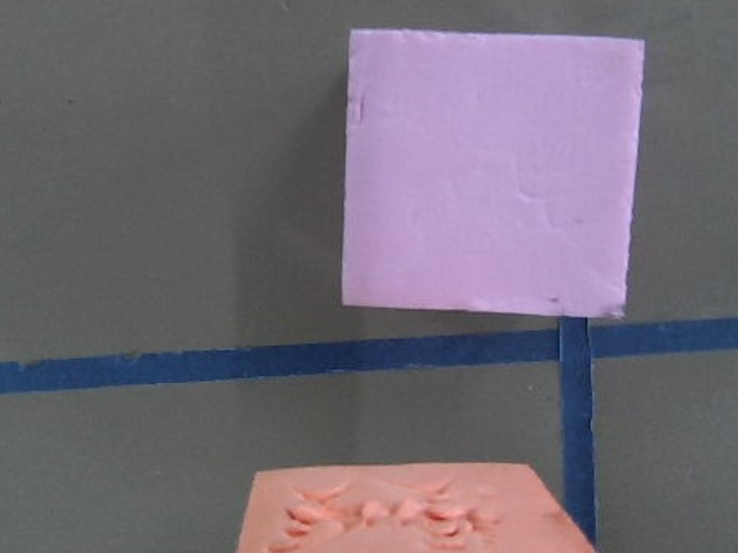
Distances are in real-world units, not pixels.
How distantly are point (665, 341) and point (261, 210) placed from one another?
0.128 meters

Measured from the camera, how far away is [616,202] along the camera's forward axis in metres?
0.166

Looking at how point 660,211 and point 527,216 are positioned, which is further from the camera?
point 660,211

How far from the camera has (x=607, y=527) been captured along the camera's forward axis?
9.50 inches

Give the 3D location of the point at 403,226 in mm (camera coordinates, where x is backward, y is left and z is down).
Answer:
(-166, -7, -11)

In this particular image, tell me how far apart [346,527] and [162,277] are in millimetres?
118

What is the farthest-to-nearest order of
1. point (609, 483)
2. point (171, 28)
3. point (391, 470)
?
point (609, 483) → point (171, 28) → point (391, 470)

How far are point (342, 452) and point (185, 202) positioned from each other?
0.090 metres

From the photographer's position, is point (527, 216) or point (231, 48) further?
point (231, 48)

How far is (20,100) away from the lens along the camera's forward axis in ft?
0.714

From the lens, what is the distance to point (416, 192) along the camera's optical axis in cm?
16.5

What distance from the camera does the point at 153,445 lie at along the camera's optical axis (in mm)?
235

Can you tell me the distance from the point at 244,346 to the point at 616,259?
0.114 m

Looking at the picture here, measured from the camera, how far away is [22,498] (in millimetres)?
237

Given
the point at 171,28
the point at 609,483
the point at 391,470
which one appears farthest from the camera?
the point at 609,483

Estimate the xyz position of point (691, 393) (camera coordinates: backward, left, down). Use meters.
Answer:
(-0.235, -0.098, 0.036)

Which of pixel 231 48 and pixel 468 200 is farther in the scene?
pixel 231 48

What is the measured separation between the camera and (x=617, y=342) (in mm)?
232

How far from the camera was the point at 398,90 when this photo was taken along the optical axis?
0.162m

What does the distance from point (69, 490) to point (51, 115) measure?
0.114m

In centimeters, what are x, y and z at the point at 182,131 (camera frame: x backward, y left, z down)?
(-22.0, 5.4, -4.2)

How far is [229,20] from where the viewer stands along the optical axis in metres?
0.215

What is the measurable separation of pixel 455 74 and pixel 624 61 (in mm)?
36
